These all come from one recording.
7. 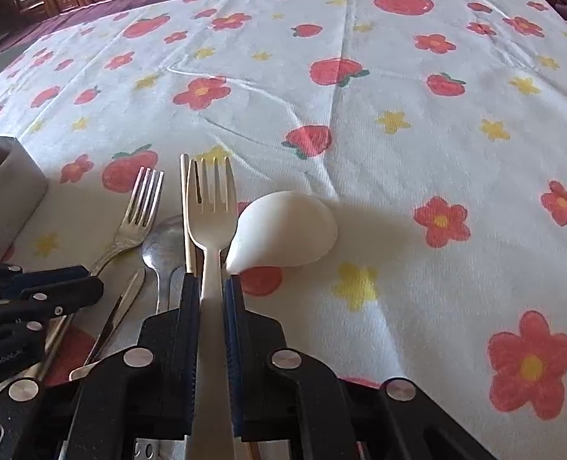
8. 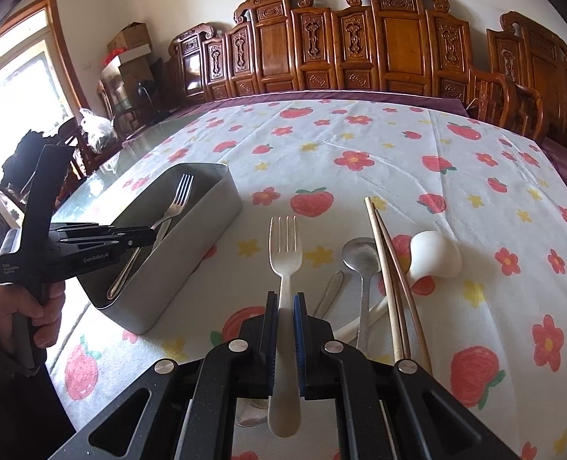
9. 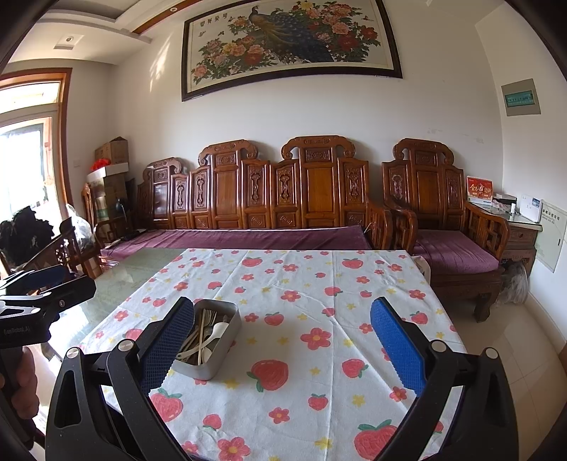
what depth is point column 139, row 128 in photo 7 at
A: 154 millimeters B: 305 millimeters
B
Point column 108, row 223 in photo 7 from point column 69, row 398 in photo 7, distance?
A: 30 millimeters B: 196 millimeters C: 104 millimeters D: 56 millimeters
B
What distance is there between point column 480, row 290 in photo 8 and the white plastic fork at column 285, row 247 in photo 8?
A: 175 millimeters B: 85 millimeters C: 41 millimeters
A
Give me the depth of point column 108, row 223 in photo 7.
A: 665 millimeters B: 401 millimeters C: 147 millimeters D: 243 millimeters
D
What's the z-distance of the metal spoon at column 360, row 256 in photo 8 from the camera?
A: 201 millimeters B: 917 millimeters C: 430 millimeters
A
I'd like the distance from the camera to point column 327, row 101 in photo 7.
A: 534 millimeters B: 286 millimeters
B
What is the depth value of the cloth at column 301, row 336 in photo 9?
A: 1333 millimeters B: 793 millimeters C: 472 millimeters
C
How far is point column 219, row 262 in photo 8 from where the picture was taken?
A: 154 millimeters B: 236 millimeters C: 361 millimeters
B
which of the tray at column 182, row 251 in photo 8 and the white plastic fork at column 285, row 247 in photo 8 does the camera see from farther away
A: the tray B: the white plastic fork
A
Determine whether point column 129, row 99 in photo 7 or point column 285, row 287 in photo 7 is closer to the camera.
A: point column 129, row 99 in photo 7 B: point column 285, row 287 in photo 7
B
